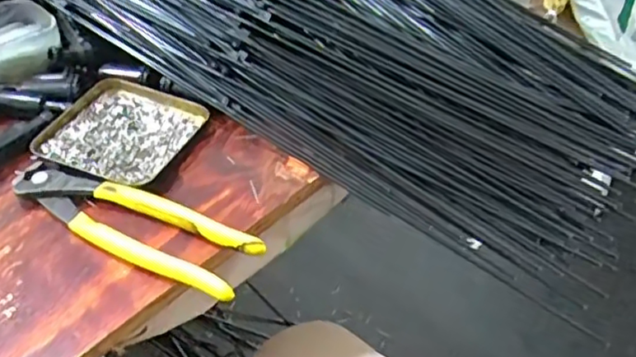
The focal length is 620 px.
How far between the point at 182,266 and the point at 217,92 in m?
0.16

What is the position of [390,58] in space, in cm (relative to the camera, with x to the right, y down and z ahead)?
(5.5, -9.2, 47.7)

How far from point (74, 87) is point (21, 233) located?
0.416 ft

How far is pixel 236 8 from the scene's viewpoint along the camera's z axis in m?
0.49

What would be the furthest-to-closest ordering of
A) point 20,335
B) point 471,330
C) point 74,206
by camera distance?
point 471,330 > point 74,206 > point 20,335

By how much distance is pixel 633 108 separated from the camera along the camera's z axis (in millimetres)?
476

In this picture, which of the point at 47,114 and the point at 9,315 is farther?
the point at 47,114

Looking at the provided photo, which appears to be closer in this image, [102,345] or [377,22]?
[102,345]

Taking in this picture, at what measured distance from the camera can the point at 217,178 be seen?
16.97 inches

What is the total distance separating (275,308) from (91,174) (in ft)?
2.70

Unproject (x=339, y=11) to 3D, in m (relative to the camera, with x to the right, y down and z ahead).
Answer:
(0.017, -0.134, 0.500)

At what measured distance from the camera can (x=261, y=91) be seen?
46.9cm

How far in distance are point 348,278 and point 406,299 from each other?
12.0cm

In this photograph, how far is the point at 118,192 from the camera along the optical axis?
0.40m

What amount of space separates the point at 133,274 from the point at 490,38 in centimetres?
32.2

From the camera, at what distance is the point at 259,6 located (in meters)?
0.49

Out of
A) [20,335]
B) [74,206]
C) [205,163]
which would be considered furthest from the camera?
[205,163]

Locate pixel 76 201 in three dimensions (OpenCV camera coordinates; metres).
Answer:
(-0.157, 0.015, 0.406)

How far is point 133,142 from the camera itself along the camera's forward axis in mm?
449

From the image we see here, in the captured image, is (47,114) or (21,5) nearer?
(47,114)

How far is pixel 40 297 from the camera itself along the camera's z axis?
35.8 centimetres

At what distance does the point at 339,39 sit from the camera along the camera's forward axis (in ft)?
1.60

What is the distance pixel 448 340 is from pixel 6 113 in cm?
92.6
